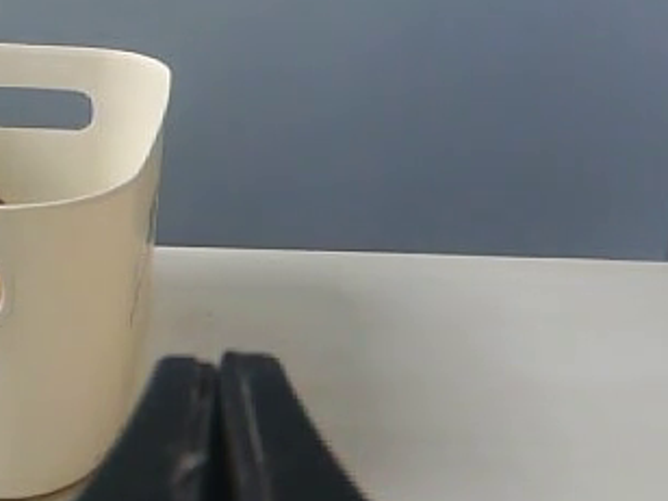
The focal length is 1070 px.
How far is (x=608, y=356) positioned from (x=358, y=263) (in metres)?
0.167

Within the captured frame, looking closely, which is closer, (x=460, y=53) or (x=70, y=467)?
(x=70, y=467)

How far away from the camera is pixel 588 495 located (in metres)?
0.501

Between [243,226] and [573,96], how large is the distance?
324 mm

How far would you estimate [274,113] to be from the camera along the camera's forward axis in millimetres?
967

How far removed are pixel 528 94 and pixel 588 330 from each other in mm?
387

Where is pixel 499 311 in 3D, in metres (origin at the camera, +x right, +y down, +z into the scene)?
(0.097, 0.035, 0.654)

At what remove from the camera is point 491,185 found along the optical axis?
3.333 feet

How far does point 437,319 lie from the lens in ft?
2.104

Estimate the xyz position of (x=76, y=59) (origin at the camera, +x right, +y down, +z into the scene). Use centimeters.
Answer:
(-15.2, -11.3, 61.7)

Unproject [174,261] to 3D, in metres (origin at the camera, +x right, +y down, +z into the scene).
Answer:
(-0.103, 0.007, 0.686)

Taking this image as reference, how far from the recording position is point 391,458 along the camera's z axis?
1.690 ft

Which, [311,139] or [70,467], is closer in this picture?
[70,467]

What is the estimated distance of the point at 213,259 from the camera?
2.277 ft

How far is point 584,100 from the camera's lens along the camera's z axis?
3.237ft

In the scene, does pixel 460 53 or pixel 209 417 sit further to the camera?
pixel 460 53

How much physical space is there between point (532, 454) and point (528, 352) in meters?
0.096

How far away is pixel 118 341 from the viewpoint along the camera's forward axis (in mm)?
460

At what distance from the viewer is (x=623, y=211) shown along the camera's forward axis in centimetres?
104.0

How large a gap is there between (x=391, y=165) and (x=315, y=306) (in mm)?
377

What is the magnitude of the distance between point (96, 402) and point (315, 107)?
21.73 inches

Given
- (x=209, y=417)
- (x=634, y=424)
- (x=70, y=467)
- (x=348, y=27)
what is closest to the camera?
(x=209, y=417)

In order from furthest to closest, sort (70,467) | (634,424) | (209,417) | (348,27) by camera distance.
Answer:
(348,27) > (634,424) > (70,467) > (209,417)
